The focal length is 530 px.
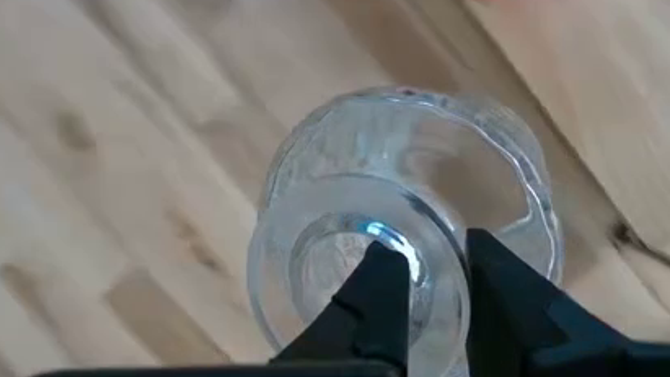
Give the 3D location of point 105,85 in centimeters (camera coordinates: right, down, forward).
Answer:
(-16.3, -7.4, 38.8)

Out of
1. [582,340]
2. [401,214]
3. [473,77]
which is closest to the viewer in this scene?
[582,340]

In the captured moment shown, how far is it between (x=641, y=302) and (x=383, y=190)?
13.89 inches

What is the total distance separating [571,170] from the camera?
359mm

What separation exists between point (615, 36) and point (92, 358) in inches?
16.72

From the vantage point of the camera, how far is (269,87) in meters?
0.375

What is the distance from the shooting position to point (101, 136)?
1.287 feet

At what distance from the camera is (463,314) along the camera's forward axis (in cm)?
9.3

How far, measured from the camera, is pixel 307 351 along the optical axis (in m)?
0.062

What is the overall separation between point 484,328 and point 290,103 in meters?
0.311

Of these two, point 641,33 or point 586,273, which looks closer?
point 641,33

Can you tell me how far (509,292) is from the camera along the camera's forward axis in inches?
2.97

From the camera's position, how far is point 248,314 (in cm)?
39.6

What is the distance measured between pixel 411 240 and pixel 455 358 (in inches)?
1.00

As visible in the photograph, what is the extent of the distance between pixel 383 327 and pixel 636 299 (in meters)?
0.368

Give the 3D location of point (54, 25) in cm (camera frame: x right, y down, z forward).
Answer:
(-19.8, -11.6, 38.7)

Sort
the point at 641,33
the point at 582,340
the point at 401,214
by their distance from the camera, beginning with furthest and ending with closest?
1. the point at 641,33
2. the point at 401,214
3. the point at 582,340

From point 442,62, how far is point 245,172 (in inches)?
6.26

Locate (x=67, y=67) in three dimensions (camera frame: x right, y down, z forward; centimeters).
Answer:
(-18.9, -8.6, 38.9)

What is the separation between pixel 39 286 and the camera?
1.345 ft

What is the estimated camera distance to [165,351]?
1.331ft

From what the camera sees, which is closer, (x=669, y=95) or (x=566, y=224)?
(x=669, y=95)

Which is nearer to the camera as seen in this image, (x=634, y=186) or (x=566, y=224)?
(x=634, y=186)
